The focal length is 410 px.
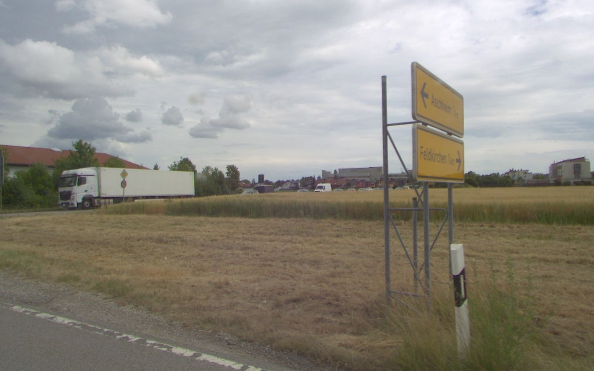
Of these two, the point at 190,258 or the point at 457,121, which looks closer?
the point at 457,121

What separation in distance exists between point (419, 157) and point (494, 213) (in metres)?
15.9

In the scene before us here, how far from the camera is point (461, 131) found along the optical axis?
5.91 m

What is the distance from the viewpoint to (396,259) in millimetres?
9605

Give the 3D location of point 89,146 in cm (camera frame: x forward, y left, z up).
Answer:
(5338, 2713, 485)

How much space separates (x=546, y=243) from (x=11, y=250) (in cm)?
1393

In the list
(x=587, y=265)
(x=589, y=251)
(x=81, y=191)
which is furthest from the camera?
(x=81, y=191)

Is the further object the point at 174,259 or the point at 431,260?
the point at 174,259

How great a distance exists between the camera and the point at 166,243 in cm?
1265

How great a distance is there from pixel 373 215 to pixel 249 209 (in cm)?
724

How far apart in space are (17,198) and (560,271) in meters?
49.8

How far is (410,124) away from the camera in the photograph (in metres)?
4.82

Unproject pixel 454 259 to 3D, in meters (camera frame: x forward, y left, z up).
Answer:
(9.27, -3.55, -1.61)

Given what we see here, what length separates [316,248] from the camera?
1096 centimetres

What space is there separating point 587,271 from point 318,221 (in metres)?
12.0

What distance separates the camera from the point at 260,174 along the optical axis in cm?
7562

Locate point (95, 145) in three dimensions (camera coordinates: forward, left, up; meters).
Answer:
(53.97, 26.61, 5.06)

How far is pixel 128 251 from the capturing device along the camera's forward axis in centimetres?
1084

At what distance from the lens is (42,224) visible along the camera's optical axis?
752 inches

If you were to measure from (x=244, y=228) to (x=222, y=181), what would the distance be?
61804mm

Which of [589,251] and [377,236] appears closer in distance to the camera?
[589,251]

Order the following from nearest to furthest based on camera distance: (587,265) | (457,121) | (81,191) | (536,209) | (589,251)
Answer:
(457,121) → (587,265) → (589,251) → (536,209) → (81,191)

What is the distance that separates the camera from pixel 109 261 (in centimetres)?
941
